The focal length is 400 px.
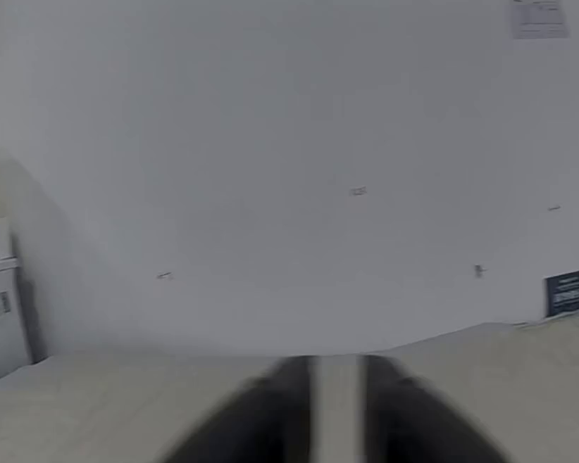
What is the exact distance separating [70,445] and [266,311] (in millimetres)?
686

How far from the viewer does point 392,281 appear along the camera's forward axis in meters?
1.139

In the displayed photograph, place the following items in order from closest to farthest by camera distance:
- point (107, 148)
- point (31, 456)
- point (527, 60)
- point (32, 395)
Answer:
point (31, 456)
point (32, 395)
point (527, 60)
point (107, 148)

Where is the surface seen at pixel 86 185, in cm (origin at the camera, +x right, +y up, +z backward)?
(-71.5, 14.5, -129.3)

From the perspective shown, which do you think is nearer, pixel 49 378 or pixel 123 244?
pixel 49 378

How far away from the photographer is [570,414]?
542 mm

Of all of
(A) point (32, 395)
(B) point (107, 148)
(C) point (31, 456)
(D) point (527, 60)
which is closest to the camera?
(C) point (31, 456)

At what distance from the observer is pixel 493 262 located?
108.4 cm

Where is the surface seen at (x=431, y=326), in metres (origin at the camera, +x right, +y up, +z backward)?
(0.417, -0.294, -1.128)

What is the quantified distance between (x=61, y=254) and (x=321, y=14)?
1230 millimetres

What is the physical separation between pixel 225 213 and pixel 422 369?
0.713m

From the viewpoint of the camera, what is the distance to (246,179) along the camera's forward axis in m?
1.190

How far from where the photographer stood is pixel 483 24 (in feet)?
3.357

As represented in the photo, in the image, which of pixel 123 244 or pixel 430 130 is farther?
pixel 123 244

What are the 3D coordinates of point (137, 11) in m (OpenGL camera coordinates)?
(-0.565, 0.760, -1.215)

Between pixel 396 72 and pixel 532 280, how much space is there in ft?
2.511

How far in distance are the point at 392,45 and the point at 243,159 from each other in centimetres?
57.2

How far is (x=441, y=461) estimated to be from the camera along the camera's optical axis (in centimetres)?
6.3

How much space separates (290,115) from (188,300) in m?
0.664

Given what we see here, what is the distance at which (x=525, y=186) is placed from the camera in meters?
1.049

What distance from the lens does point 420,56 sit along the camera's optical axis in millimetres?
1070

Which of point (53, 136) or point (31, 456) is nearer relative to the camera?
point (31, 456)

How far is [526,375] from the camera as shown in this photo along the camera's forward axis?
0.726 metres
